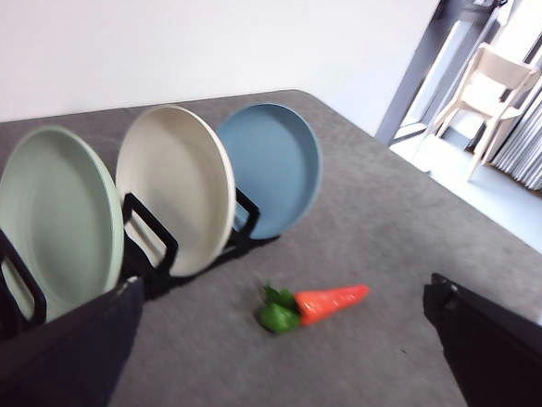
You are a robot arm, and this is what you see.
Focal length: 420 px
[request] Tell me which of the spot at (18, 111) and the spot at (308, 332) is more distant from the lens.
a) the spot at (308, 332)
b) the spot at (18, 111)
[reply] b
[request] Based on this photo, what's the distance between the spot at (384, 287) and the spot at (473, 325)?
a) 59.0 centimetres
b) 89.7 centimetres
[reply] a
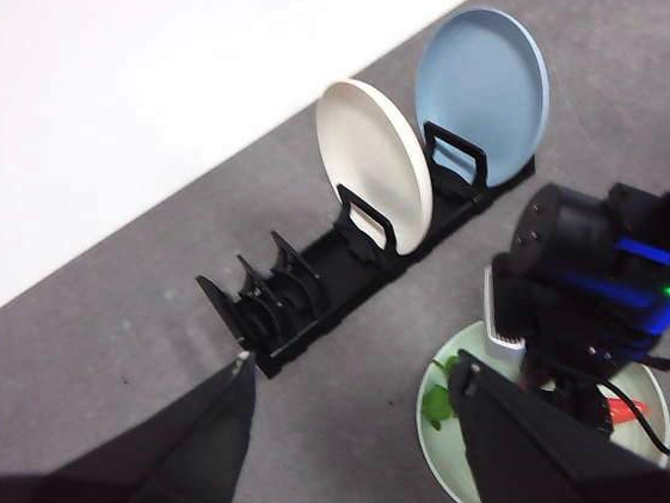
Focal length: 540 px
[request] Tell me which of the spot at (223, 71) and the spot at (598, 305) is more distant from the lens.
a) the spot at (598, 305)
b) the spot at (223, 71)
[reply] b
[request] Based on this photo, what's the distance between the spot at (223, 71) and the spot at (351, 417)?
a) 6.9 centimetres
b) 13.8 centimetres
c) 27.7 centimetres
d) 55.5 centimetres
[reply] d
